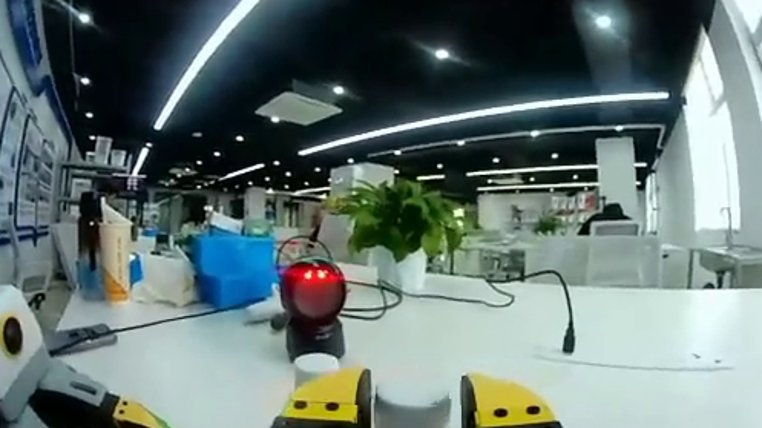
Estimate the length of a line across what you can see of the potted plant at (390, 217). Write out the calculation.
Real size ≈ 27.3 cm
Endpoints: (357, 188), (433, 255)
Size in pixels = √((433 - 357)² + (255 - 188)²) = 101 px
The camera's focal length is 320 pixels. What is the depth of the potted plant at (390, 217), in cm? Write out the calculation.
Distance = focal length × real size / size in pixels = 320 × 27.3 / 101 = 86.5 cm
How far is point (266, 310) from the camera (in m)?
0.511
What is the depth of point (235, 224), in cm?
60.1
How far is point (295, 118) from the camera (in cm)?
421.7
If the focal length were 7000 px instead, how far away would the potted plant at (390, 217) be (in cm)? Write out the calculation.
Distance = focal length × real size / size in pixels = 7000 × 27.3 / 101 = 1892.1 cm
